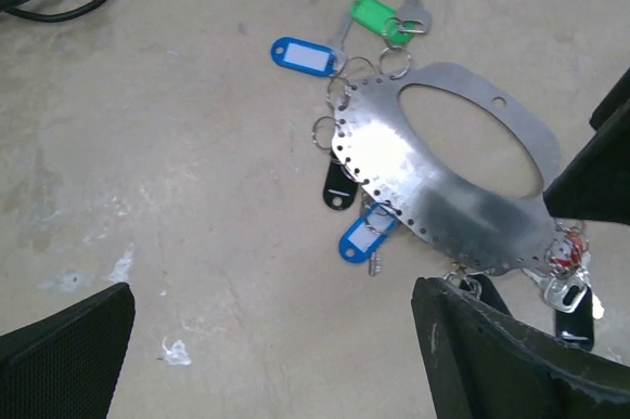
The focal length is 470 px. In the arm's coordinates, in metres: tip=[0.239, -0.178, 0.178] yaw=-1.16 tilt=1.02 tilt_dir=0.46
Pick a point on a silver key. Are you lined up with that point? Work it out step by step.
Silver key: at (337, 39)
Where the gripper would land, going straight down: (312, 289)
Gap right in the picture: about 0.019 m
Gap up in the picture: about 0.177 m
Picture right, in the arm's axes = (cos(yaw), sin(yaw)) = (cos(-1.16), sin(-1.16)) = (0.399, -0.917)
Picture up, in the arm's axes = (-sin(yaw), cos(yaw)) = (0.917, 0.399)
Move = gap right * picture right + gap up * picture up = 0.019 * (0.399, -0.917) + 0.177 * (0.917, 0.399) = (0.170, 0.053) m
Goal = tip + move = (0.239, -0.178) + (0.170, 0.053) = (0.409, -0.125) m
Distance to move = sqrt(0.170^2 + 0.053^2) = 0.178 m
Lined up (within 0.02 m)? 0.178 >= 0.02, so no
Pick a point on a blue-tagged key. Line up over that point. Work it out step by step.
Blue-tagged key: at (299, 55)
Where the gripper would land, going straight down: (312, 289)
Gap right in the picture: about -0.007 m
Gap up in the picture: about 0.164 m
Picture right, in the arm's axes = (cos(yaw), sin(yaw)) = (cos(-1.16), sin(-1.16)) = (0.399, -0.917)
Picture up, in the arm's axes = (-sin(yaw), cos(yaw)) = (0.917, 0.399)
Move = gap right * picture right + gap up * picture up = -0.007 * (0.399, -0.917) + 0.164 * (0.917, 0.399) = (0.148, 0.072) m
Goal = tip + move = (0.239, -0.178) + (0.148, 0.072) = (0.387, -0.106) m
Distance to move = sqrt(0.148^2 + 0.072^2) = 0.165 m
Lined up to begin with (within 0.02 m)? 0.165 >= 0.02, so no
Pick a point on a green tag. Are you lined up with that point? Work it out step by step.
Green tag: at (373, 12)
Where the gripper would land, going straight down: (312, 289)
Gap right in the picture: about 0.045 m
Gap up in the picture: about 0.195 m
Picture right, in the arm's axes = (cos(yaw), sin(yaw)) = (cos(-1.16), sin(-1.16)) = (0.399, -0.917)
Picture up, in the arm's axes = (-sin(yaw), cos(yaw)) = (0.917, 0.399)
Move = gap right * picture right + gap up * picture up = 0.045 * (0.399, -0.917) + 0.195 * (0.917, 0.399) = (0.197, 0.037) m
Goal = tip + move = (0.239, -0.178) + (0.197, 0.037) = (0.436, -0.141) m
Distance to move = sqrt(0.197^2 + 0.037^2) = 0.200 m
Lined up (within 0.02 m)? 0.200 >= 0.02, so no
